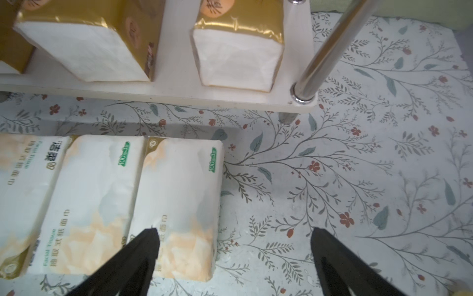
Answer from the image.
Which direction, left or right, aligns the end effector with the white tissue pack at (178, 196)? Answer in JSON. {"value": "left"}
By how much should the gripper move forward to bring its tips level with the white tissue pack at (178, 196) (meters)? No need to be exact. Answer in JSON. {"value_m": 0.07}
